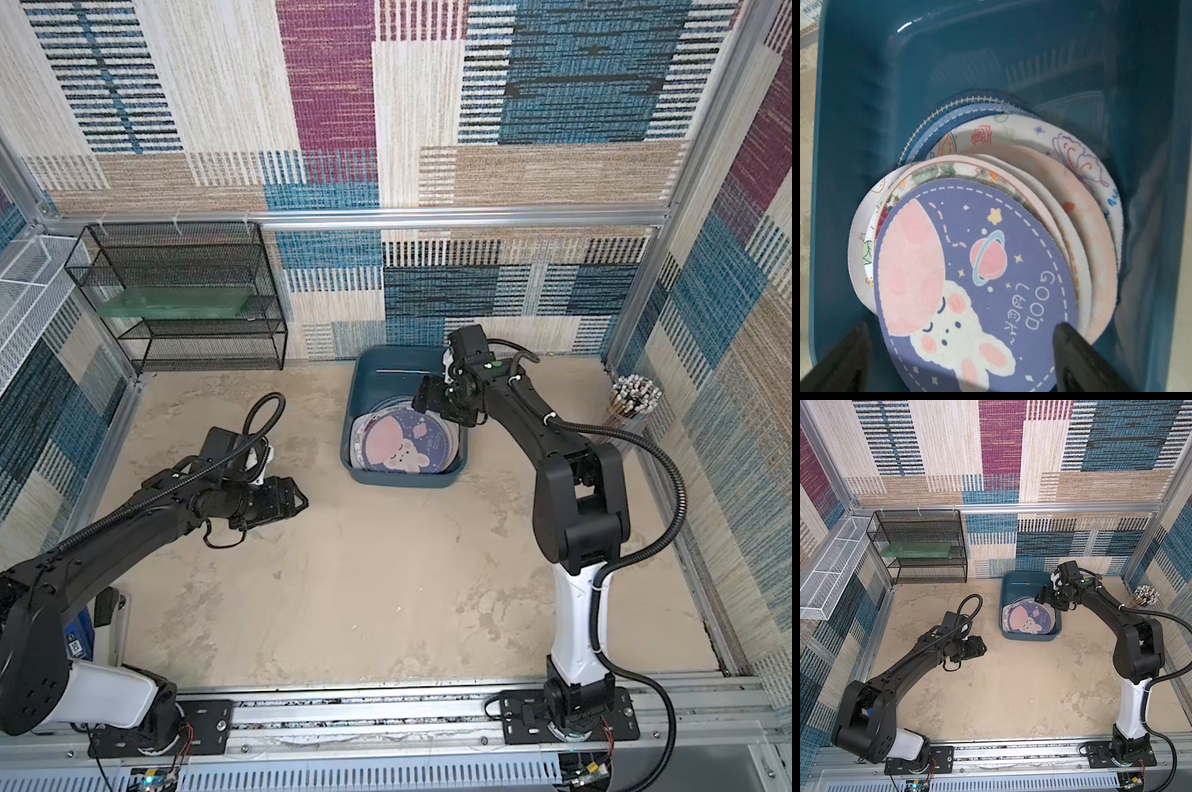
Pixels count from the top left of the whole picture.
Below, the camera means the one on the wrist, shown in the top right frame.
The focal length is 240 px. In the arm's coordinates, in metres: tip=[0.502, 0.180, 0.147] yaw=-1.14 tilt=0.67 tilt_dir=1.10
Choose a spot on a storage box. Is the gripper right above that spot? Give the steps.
Storage box: at (852, 100)
Where the gripper would land: (1015, 287)
Offset right in the image ≈ -0.154 m
Offset up in the image ≈ 0.148 m
Image right, in the arm's axes = (cos(yaw), sin(yaw)) = (cos(-1.14), sin(-1.14)) = (0.418, -0.909)
Image up, in the arm's axes = (-sin(yaw), cos(yaw)) = (0.909, 0.418)
Move = offset right × image right + offset up × image up = -0.154 × (0.418, -0.909) + 0.148 × (0.909, 0.418) = (0.070, 0.202) m
Goal = tip + move = (0.502, 0.180) + (0.070, 0.202) = (0.572, 0.382) m
Length of the move = √(0.070² + 0.202²) = 0.214 m
Lined up (within 0.02 m)? 0.214 ≥ 0.02, so no
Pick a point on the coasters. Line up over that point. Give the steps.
Coasters: at (976, 280)
Where the gripper would land: (1015, 287)
Offset right in the image ≈ -0.030 m
Offset up in the image ≈ 0.000 m
Image right, in the arm's axes = (cos(yaw), sin(yaw)) = (cos(-1.14), sin(-1.14)) = (0.418, -0.909)
Image up, in the arm's axes = (-sin(yaw), cos(yaw)) = (0.909, 0.418)
Move = offset right × image right + offset up × image up = -0.030 × (0.418, -0.909) + 0.000 × (0.909, 0.418) = (-0.013, 0.027) m
Goal = tip + move = (0.502, 0.180) + (-0.013, 0.027) = (0.489, 0.207) m
Length of the move = √((-0.013)² + 0.027²) = 0.030 m
Lined up already (within 0.02 m)? 0.030 ≥ 0.02, so no
